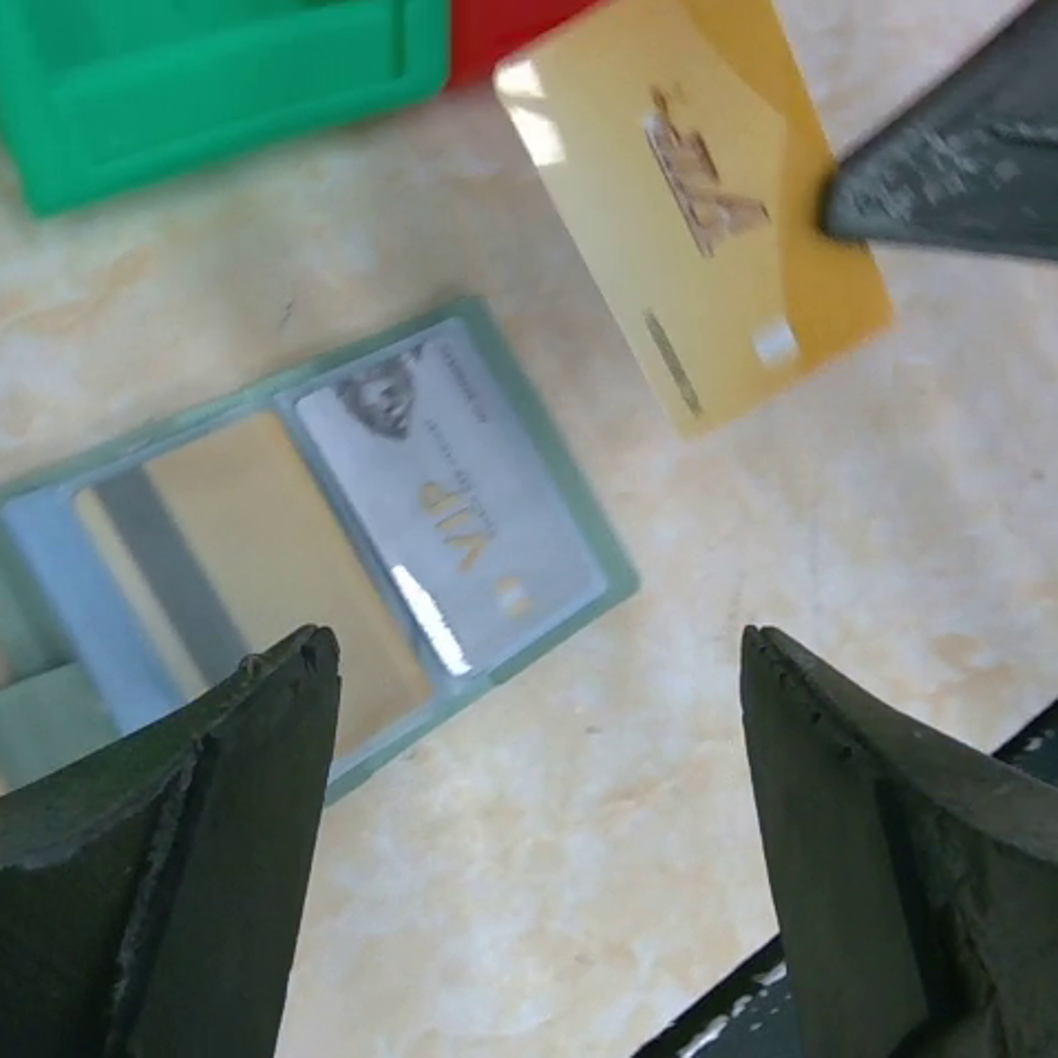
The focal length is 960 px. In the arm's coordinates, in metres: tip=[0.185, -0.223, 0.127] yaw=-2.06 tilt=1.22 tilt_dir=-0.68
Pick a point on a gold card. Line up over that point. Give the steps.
Gold card: pixel (661, 107)
Where the gripper would land: (328, 719)
Error right in the image ~ 0.023 m
Error up in the image ~ 0.108 m
Image right, in the arm's axes = (cos(yaw), sin(yaw)) = (cos(-2.06), sin(-2.06)) = (-0.470, -0.883)
Image up, in the arm's axes = (-sin(yaw), cos(yaw)) = (0.883, -0.470)
Move = error right * image right + error up * image up = 0.023 * (-0.470, -0.883) + 0.108 * (0.883, -0.470) = (0.085, -0.071) m
New position = tip + move = (0.185, -0.223) + (0.085, -0.071) = (0.270, -0.294) m
Length of the move = sqrt(0.085**2 + (-0.071)**2) = 0.111 m
Lined up before moving (within 0.02 m)? 0.111 >= 0.02, so no
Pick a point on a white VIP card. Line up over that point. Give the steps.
White VIP card: pixel (414, 427)
Where the gripper would land: (328, 719)
Error right in the image ~ 0.015 m
Error up in the image ~ 0.080 m
Image right, in the arm's axes = (cos(yaw), sin(yaw)) = (cos(-2.06), sin(-2.06)) = (-0.470, -0.883)
Image up, in the arm's axes = (-sin(yaw), cos(yaw)) = (0.883, -0.470)
Move = error right * image right + error up * image up = 0.015 * (-0.470, -0.883) + 0.080 * (0.883, -0.470) = (0.064, -0.051) m
New position = tip + move = (0.185, -0.223) + (0.064, -0.051) = (0.249, -0.274) m
Length of the move = sqrt(0.064**2 + (-0.051)**2) = 0.082 m
Lined up before moving (within 0.02 m)? 0.082 >= 0.02, so no
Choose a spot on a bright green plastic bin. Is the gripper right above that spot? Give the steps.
Bright green plastic bin: pixel (133, 87)
Where the gripper would land: (328, 719)
Error right in the image ~ -0.069 m
Error up in the image ~ 0.129 m
Image right, in the arm's axes = (cos(yaw), sin(yaw)) = (cos(-2.06), sin(-2.06)) = (-0.470, -0.883)
Image up, in the arm's axes = (-sin(yaw), cos(yaw)) = (0.883, -0.470)
Move = error right * image right + error up * image up = -0.069 * (-0.470, -0.883) + 0.129 * (0.883, -0.470) = (0.146, 0.000) m
New position = tip + move = (0.185, -0.223) + (0.146, 0.000) = (0.331, -0.223) m
Length of the move = sqrt(0.146**2 + 0.000**2) = 0.146 m
Lined up (within 0.02 m)? 0.146 >= 0.02, so no
